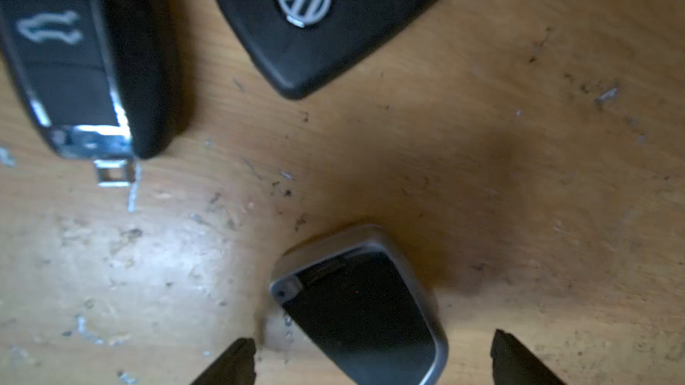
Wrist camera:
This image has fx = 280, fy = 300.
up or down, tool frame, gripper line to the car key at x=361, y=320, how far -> up 1.1 centimetres
